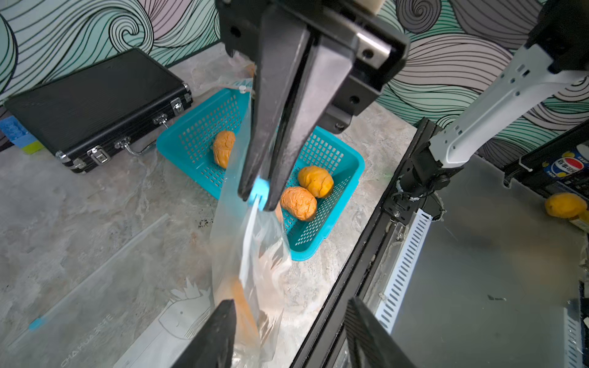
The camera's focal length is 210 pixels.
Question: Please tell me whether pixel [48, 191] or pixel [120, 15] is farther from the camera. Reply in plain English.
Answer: Pixel [120, 15], I'd say.

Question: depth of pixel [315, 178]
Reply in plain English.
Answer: 45.4 centimetres from the camera.

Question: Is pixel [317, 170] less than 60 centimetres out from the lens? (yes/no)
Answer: yes

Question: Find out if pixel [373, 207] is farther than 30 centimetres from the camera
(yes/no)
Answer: yes

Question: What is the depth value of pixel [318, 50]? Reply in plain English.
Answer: About 9.0 centimetres from the camera.

